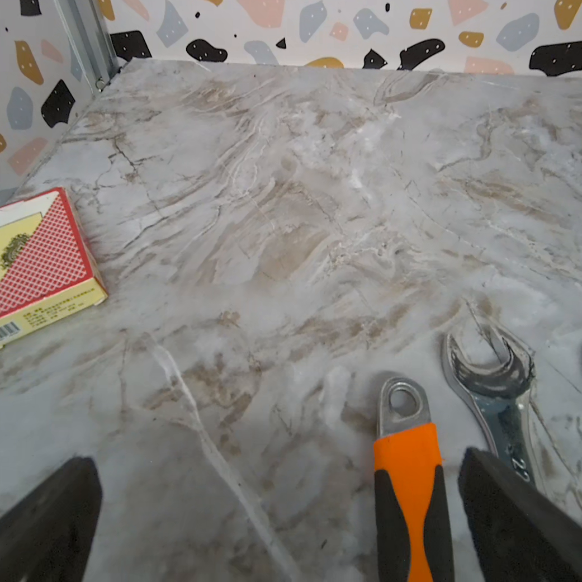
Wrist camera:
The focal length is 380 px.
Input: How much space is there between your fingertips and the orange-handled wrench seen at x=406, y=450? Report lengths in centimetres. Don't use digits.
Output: nine centimetres
